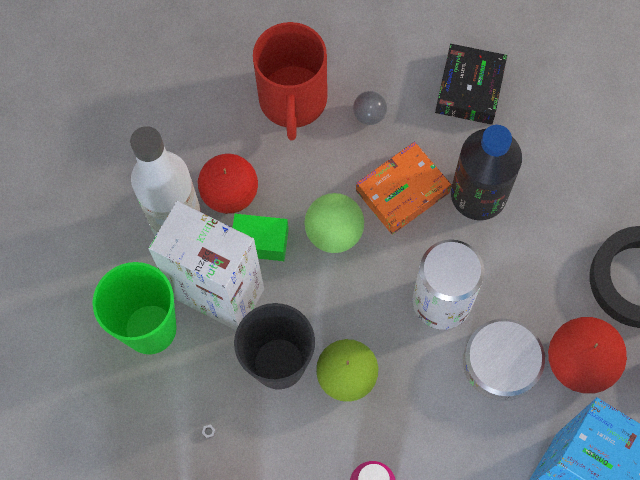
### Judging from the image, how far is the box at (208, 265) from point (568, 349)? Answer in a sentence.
That's roughly 0.38 metres.

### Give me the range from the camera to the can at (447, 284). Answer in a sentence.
It's 1.15 metres away.

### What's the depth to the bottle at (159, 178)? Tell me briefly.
Depth: 1.13 metres.

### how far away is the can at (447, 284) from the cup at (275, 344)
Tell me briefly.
Estimated: 0.22 metres.

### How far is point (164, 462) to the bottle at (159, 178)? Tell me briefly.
About 0.31 metres, straight-line.

